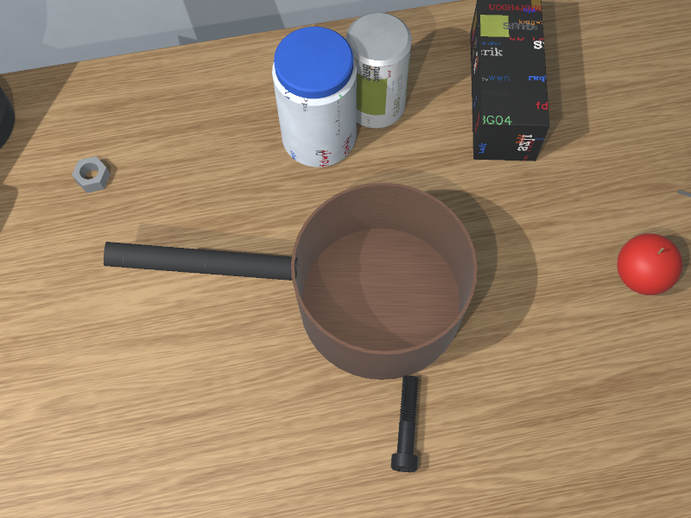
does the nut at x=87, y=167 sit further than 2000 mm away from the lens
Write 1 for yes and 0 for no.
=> 0
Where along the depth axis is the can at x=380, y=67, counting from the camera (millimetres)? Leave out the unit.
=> 830
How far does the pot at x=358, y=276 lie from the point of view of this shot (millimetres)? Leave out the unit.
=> 865
